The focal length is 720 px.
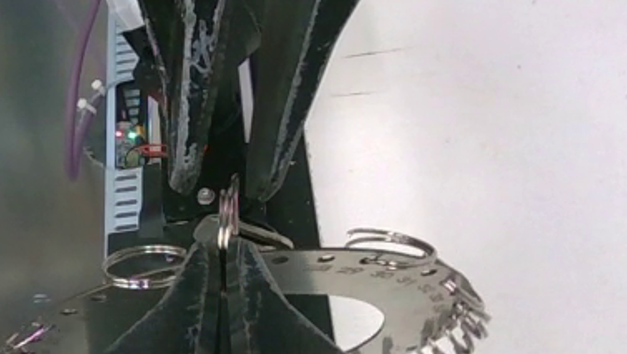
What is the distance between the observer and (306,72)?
16.1 cm

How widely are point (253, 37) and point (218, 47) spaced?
0.044 m

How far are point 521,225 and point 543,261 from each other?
0.031m

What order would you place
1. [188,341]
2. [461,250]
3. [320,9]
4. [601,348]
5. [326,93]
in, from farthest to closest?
[326,93]
[461,250]
[601,348]
[320,9]
[188,341]

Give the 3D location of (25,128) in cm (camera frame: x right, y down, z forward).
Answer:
(-25.0, -4.2, 59.9)

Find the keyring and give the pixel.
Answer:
(376, 299)

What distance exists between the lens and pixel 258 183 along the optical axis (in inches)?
6.86

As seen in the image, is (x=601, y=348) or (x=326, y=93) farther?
(x=326, y=93)

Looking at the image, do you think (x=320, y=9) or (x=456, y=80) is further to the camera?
(x=456, y=80)

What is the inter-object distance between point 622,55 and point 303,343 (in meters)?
0.608

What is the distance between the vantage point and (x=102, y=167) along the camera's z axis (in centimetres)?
58.0

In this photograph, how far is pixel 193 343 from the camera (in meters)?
0.091

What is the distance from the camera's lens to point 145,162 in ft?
1.909

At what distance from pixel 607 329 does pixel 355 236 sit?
18.2cm

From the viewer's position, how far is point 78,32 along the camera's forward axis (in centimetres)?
65.2

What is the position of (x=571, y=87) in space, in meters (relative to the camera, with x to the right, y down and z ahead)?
(0.209, -0.074, 0.615)

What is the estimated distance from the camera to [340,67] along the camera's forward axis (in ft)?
2.059

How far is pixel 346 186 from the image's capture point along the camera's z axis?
569 millimetres
